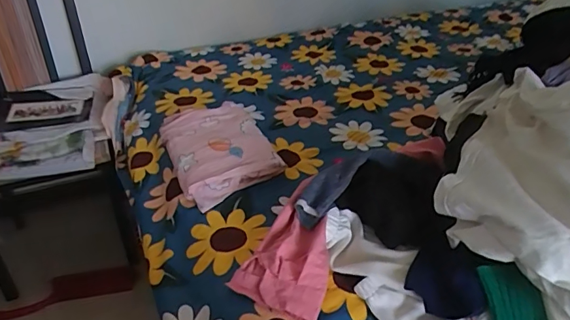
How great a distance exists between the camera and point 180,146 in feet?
3.320

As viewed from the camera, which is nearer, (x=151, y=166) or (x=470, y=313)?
(x=470, y=313)

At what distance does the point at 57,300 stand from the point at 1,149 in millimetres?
470

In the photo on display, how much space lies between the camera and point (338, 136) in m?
1.059

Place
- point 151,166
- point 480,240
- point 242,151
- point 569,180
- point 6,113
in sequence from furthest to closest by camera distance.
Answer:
point 6,113
point 151,166
point 242,151
point 480,240
point 569,180

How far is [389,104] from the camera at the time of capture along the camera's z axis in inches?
47.58

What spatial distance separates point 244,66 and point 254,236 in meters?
0.768

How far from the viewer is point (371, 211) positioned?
0.799 m

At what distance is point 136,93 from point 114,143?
164mm

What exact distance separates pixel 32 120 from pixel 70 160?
0.840ft

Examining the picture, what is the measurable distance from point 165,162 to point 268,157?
0.269 metres

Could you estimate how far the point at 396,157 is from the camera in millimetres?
786

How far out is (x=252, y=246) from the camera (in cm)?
76.4

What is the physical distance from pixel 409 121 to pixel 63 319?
1.152m

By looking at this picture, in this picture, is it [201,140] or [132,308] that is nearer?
[201,140]

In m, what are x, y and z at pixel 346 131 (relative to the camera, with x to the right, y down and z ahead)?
(0.146, -0.067, 1.081)

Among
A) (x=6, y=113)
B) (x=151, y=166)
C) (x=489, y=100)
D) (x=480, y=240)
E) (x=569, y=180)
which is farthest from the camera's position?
(x=6, y=113)

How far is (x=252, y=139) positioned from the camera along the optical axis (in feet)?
3.301

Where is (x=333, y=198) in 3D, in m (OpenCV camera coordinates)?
(0.078, 0.063, 0.740)

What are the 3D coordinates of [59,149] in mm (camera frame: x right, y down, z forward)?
(-608, -27, 1230)

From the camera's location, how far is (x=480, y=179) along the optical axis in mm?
629

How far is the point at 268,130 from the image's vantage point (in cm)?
108.3

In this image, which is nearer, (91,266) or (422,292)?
(422,292)
